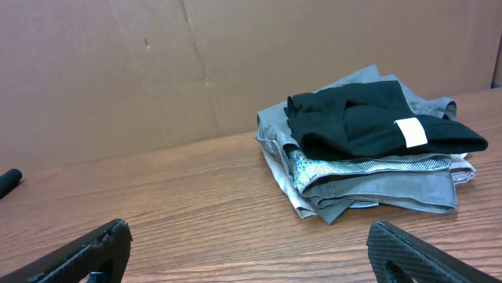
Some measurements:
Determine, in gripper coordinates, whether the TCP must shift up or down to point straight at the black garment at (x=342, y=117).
Down
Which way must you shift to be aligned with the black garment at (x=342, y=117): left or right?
Right
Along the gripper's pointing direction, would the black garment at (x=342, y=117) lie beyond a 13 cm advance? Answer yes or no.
Yes
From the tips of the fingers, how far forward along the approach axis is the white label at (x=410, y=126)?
212 mm
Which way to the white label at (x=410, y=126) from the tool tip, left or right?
Right
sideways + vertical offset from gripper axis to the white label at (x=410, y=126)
Right 192 mm; down 39 mm
